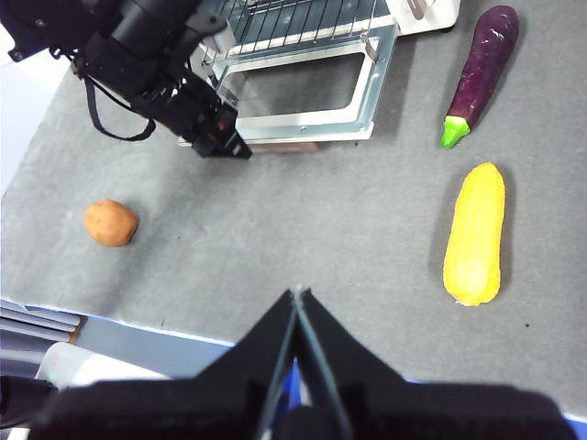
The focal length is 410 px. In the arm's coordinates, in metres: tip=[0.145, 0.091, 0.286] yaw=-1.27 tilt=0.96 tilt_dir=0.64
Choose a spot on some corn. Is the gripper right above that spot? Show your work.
Corn: pixel (471, 258)
Going straight down, the gripper lands at: (438, 397)
Gap right in the picture ≈ 0.050 m
Gap up in the picture ≈ 0.100 m
Picture right, in the arm's axes = (cos(yaw), sin(yaw)) = (cos(-1.27), sin(-1.27)) = (0.296, -0.955)
Picture up, in the arm's axes = (-sin(yaw), cos(yaw)) = (0.955, 0.296)
Move = gap right × picture right + gap up × picture up = 0.050 × (0.296, -0.955) + 0.100 × (0.955, 0.296) = (0.110, -0.018) m
Goal = tip + move = (0.145, 0.091) + (0.110, -0.018) = (0.255, 0.073) m
Length of the move = √(0.110² + (-0.018)²) = 0.111 m
Lined up (within 0.02 m)? 0.111 ≥ 0.02, so no
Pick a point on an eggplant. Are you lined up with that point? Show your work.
Eggplant: pixel (496, 27)
Going straight down, the gripper lands at: (438, 397)
Gap right in the picture ≈ 0.119 m
Gap up in the picture ≈ 0.342 m
Picture right, in the arm's axes = (cos(yaw), sin(yaw)) = (cos(-1.27), sin(-1.27)) = (0.296, -0.955)
Picture up, in the arm's axes = (-sin(yaw), cos(yaw)) = (0.955, 0.296)
Move = gap right × picture right + gap up × picture up = 0.119 × (0.296, -0.955) + 0.342 × (0.955, 0.296) = (0.362, -0.012) m
Goal = tip + move = (0.145, 0.091) + (0.362, -0.012) = (0.507, 0.079) m
Length of the move = √(0.362² + (-0.012)²) = 0.362 m
Lined up (within 0.02 m)? 0.362 ≥ 0.02, so no
